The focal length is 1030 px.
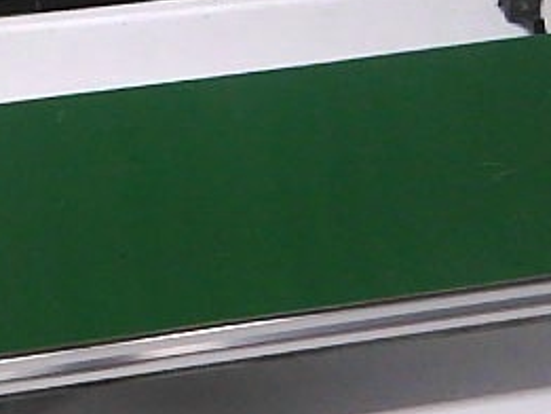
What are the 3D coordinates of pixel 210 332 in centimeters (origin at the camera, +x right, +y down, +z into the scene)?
(-2.4, 4.6, 37.9)

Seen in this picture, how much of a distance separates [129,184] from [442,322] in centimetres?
13.9

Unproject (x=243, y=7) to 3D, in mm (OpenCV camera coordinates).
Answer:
(-20, -124, 654)

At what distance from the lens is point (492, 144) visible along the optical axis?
0.456 meters

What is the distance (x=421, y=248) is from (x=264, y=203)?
0.065 m

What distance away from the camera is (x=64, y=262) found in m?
0.400

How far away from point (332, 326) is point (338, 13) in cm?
30.7

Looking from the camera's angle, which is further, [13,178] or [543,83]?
[543,83]

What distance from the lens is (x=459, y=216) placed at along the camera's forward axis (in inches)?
16.67

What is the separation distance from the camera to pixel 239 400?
0.439m

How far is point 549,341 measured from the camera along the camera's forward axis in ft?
1.537

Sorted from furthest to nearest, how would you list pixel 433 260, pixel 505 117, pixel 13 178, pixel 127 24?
pixel 127 24 > pixel 505 117 > pixel 13 178 > pixel 433 260

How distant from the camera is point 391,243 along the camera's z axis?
1.352 ft

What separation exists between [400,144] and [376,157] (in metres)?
0.013

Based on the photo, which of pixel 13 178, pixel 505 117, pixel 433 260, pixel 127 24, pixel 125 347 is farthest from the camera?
pixel 127 24

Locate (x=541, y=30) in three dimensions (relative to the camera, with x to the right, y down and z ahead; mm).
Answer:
(155, -103, 636)

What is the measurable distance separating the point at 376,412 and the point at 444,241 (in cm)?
8.0

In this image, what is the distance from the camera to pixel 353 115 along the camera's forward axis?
0.469m

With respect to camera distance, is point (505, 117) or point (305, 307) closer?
point (305, 307)

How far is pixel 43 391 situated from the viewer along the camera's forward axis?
380 millimetres

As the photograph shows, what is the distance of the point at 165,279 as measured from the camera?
0.396m

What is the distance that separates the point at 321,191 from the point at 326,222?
0.019 metres
